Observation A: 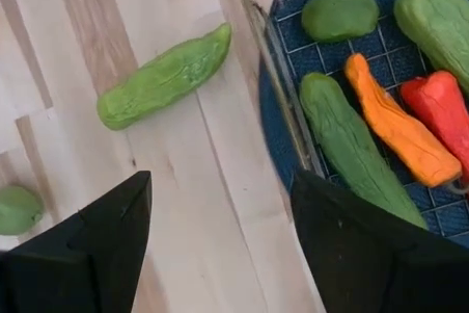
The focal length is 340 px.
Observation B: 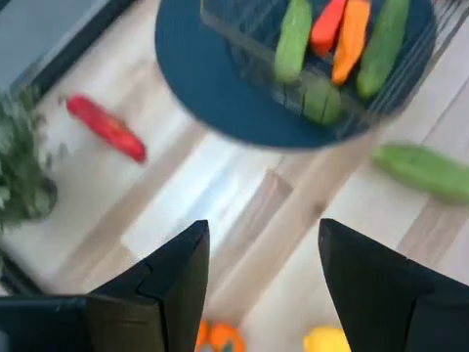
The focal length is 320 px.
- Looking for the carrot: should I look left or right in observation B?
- Right
